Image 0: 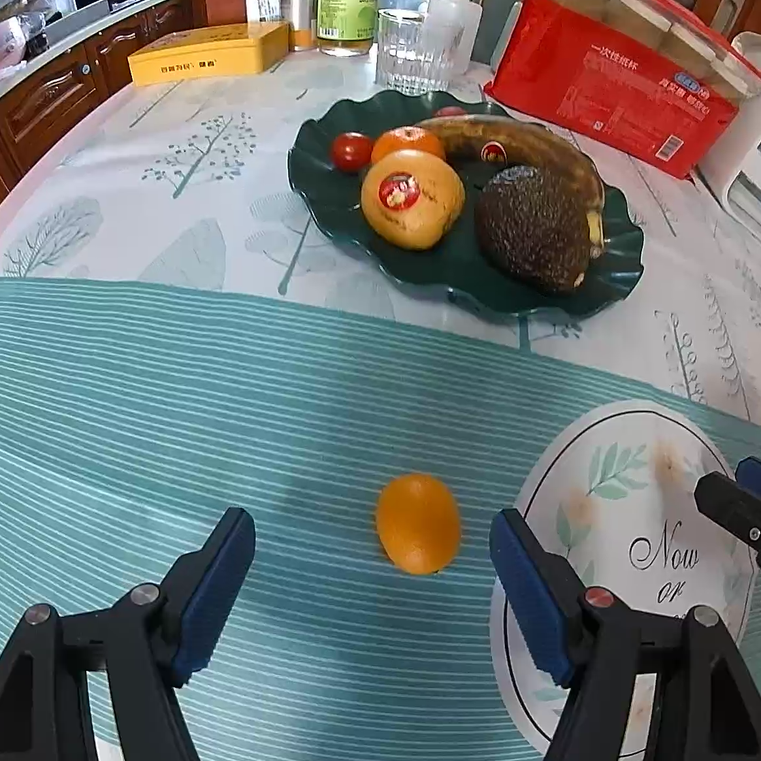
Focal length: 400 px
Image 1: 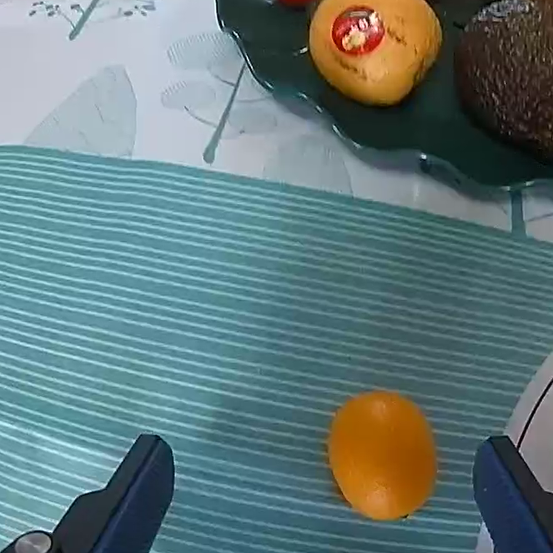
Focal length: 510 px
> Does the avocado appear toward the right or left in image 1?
Right.
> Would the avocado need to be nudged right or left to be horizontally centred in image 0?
Left.
